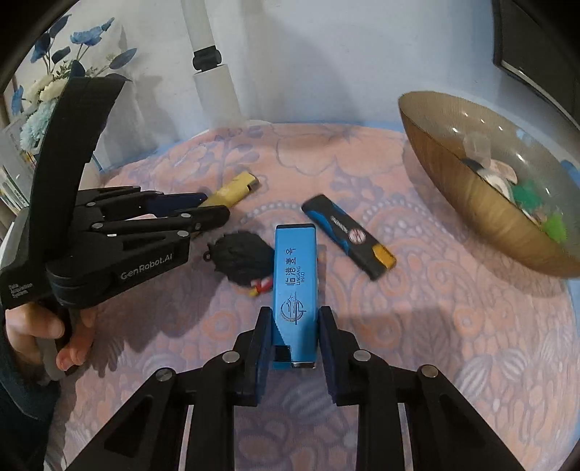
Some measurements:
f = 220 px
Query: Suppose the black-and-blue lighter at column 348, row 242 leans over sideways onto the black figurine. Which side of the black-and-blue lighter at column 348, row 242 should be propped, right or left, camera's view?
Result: left
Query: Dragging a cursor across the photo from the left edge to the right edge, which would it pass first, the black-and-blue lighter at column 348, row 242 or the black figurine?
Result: the black figurine
